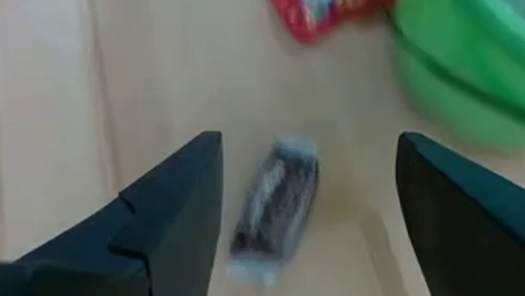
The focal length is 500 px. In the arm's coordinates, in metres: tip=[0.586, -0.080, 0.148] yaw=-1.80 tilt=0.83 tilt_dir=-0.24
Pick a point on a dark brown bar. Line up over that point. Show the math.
Dark brown bar: pixel (273, 198)
Spot straight below the gripper: (296, 249)
Offset right in the image ≈ -0.011 m
Offset up in the image ≈ 0.021 m
Image right, in the arm's axes = (cos(yaw), sin(yaw)) = (cos(-1.80), sin(-1.80)) = (-0.227, -0.974)
Image up, in the arm's axes = (-sin(yaw), cos(yaw)) = (0.974, -0.227)
Move = offset right × image right + offset up × image up = -0.011 × (-0.227, -0.974) + 0.021 × (0.974, -0.227) = (0.023, 0.006) m
Goal = tip + move = (0.586, -0.080) + (0.023, 0.006) = (0.609, -0.074) m
Length of the move = √(0.023² + 0.006²) = 0.024 m
Lined up already (within 0.02 m)? 0.024 ≥ 0.02, so no
